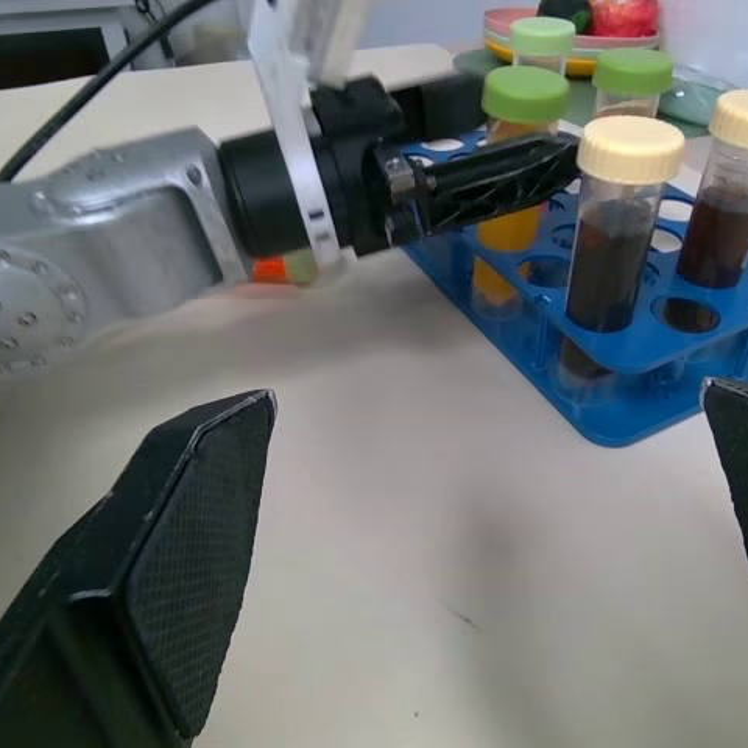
**Question:** Hey, how wide's the cream cap at pixel <624, 148> (centimetres)? No need to be exact. Say it as you would aloud.
**Answer:** three centimetres

**Question:** the depth at the cream cap at pixel <624, 148> (centimetres)? No need to be exact. Say it as you would aloud.
**Answer:** twenty centimetres

